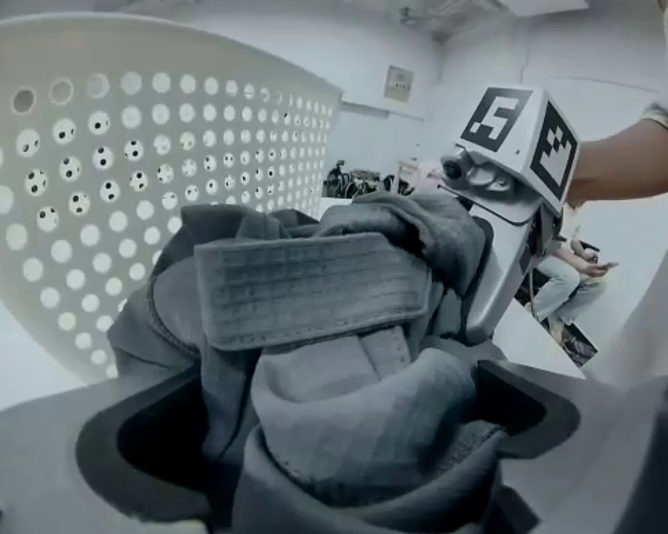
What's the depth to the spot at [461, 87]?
7.3 feet
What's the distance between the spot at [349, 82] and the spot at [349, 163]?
4.5 feet
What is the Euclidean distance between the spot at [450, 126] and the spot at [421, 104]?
2.8 feet
